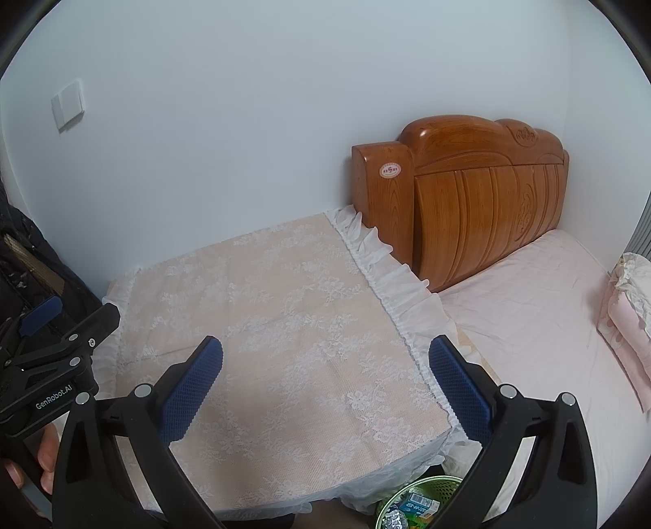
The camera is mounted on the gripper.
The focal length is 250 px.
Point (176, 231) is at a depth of 21.6 inches.
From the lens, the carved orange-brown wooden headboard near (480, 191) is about 25.6 inches away.
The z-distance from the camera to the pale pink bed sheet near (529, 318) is 27.4 inches.
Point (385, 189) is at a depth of 22.2 inches.
